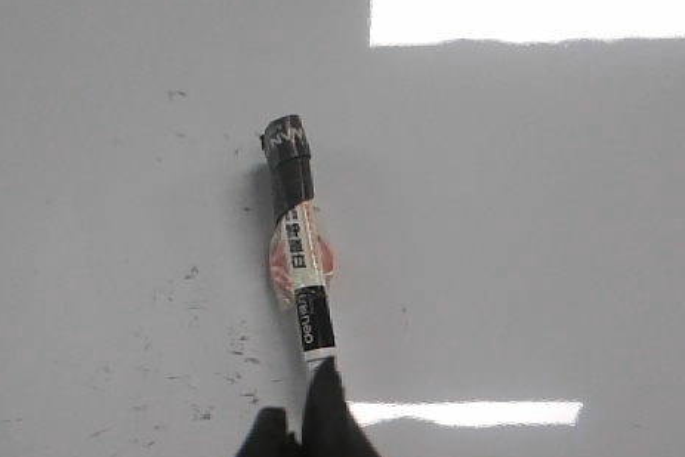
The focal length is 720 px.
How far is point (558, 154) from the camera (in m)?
0.360
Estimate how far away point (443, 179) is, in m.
0.356
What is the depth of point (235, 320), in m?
0.339
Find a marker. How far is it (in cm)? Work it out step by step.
Position in the image: (301, 258)
Edge pixels: (290, 115), (308, 369)
Size in pixels = sqrt((308 - 290)^2 + (369 - 115)^2) = 255 px
Physical size ≈ 10.7 cm
Distance = focal length * physical size / size in pixels = 720 * 10.7 / 255 = 30.2 cm
